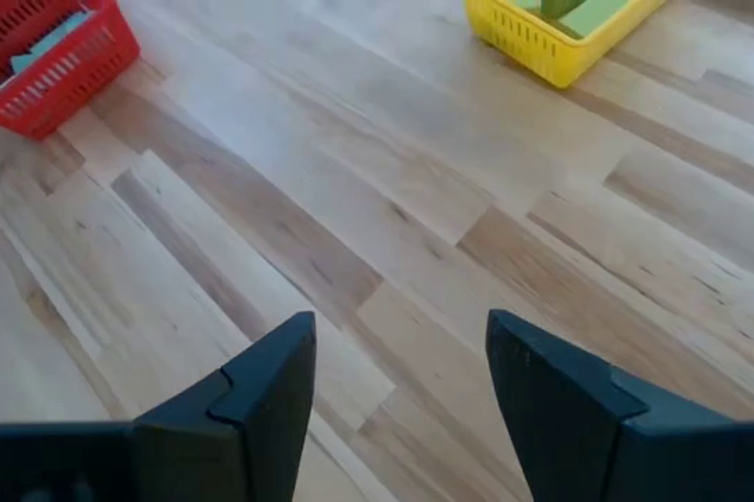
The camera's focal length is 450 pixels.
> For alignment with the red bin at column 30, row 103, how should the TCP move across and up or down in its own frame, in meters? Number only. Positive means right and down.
[-0.292, -0.041]
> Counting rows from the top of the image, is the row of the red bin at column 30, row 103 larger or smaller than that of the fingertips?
smaller
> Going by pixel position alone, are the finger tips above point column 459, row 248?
no
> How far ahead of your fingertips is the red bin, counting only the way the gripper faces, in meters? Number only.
0.300
